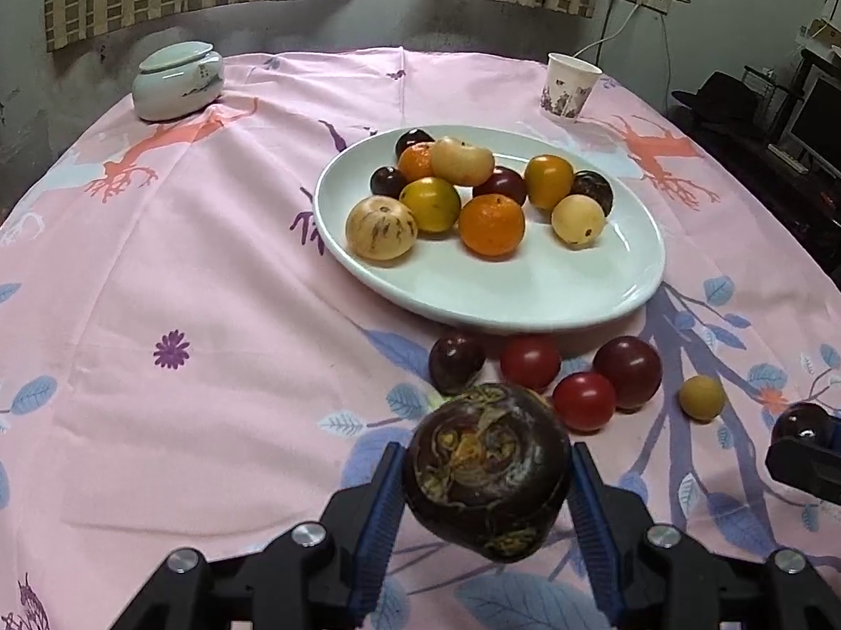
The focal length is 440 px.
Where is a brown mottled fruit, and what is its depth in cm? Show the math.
Location: (486, 461)
Edges: (415, 434), (563, 498)
Size in the image = √((563 − 415)² + (498 − 434)²) = 161 px
True size ≈ 4.2 cm
Distance = focal length × true size ÷ size in the image = 440 × 4.2 ÷ 161 = 11.5 cm
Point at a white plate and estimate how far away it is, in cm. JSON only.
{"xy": [546, 287], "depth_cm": 28.7}
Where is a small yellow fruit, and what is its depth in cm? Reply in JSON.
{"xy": [700, 397], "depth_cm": 23.3}
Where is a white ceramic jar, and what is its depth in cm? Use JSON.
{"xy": [177, 82], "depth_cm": 37.1}
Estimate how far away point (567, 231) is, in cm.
31.1
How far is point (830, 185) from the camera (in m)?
0.896
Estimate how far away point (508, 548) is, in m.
0.101
